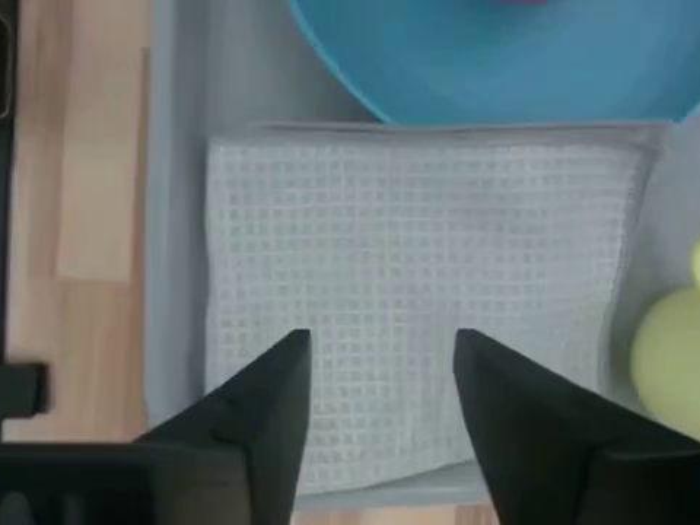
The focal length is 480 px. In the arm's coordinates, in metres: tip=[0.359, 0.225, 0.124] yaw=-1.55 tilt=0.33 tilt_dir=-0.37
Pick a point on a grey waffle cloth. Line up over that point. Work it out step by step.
Grey waffle cloth: at (425, 277)
Spot straight below the gripper: (327, 290)
Gap right in the image ≈ 0.047 m
Gap up in the image ≈ 0.006 m
Image right, in the arm's axes = (cos(yaw), sin(yaw)) = (cos(-1.55), sin(-1.55)) = (0.021, -1.000)
Image up, in the arm's axes = (-sin(yaw), cos(yaw)) = (1.000, 0.021)
Move = gap right × image right + gap up × image up = 0.047 × (0.021, -1.000) + 0.006 × (1.000, 0.021) = (0.007, -0.047) m
New position = tip + move = (0.359, 0.225) + (0.007, -0.047) = (0.366, 0.178) m
Distance to move = √(0.007² + (-0.047)²) = 0.048 m
Lined up before the move (within 0.02 m)? 0.048 ≥ 0.02, so no
